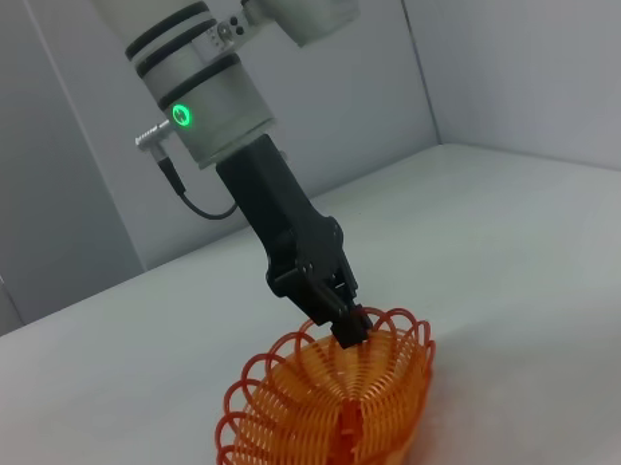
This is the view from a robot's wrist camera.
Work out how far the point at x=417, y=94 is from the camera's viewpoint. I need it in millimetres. 1081 millimetres
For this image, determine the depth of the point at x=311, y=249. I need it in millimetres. 513 millimetres
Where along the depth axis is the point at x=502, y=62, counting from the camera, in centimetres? 89.4 centimetres
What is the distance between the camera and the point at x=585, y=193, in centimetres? 77.6 centimetres
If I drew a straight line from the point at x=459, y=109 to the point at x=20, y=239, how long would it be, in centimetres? 67.2 centimetres
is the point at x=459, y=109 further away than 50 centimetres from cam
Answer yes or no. yes
